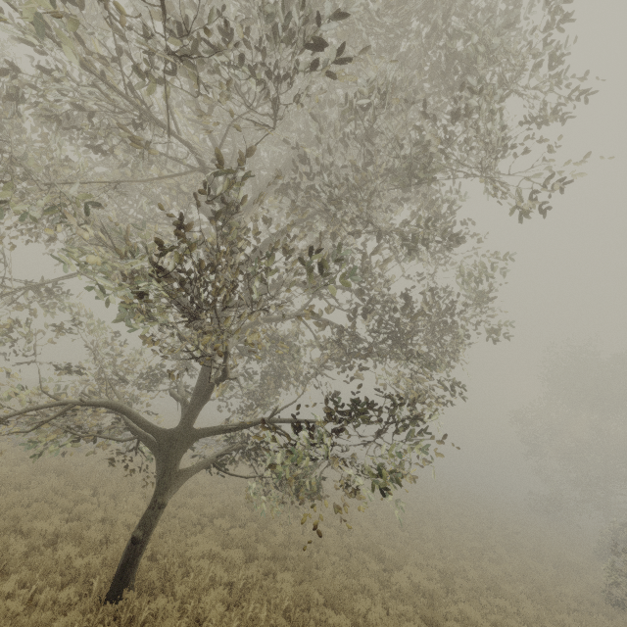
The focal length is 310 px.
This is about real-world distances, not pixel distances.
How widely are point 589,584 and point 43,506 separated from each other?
2451cm

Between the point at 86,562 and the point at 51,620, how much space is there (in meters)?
2.26

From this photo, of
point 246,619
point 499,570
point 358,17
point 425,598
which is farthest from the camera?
point 499,570

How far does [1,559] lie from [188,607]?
461 cm

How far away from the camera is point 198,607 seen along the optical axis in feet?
22.3

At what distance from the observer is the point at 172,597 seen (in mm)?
6844

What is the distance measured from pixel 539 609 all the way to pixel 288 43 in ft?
58.2

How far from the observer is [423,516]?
19953mm

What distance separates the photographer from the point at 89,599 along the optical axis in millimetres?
7105

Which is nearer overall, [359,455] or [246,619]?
[246,619]

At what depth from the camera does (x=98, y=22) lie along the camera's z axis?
22.3ft

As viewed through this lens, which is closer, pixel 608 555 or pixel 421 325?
pixel 421 325

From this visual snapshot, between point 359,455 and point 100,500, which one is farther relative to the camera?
point 359,455

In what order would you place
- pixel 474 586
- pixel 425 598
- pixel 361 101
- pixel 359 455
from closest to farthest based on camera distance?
pixel 361 101
pixel 425 598
pixel 474 586
pixel 359 455

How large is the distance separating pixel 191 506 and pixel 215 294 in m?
12.1

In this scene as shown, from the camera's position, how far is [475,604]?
34.6ft

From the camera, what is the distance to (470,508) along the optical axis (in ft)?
90.3

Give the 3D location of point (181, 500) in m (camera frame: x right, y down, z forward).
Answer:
(-5.52, 7.82, 13.13)

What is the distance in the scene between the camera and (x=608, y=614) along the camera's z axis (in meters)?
12.7

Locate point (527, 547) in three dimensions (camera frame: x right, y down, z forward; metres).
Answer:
(13.69, 14.94, 20.05)

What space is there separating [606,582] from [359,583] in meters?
15.9

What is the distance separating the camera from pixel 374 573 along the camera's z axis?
35.8 ft
